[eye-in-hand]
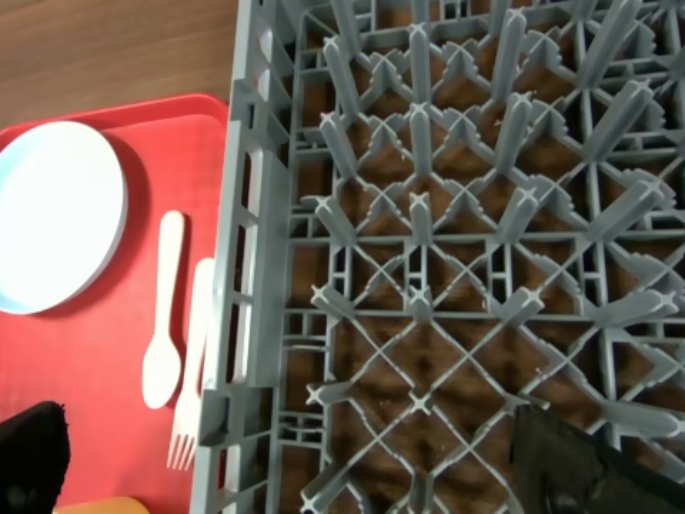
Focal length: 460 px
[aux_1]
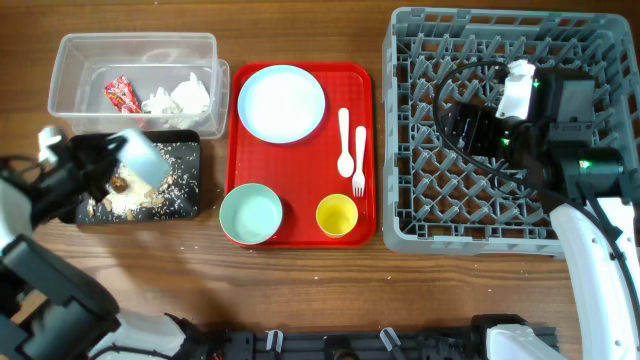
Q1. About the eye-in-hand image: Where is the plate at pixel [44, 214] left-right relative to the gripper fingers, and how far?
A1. Left by 235 millimeters

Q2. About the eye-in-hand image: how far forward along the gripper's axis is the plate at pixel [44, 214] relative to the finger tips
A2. 344 millimeters

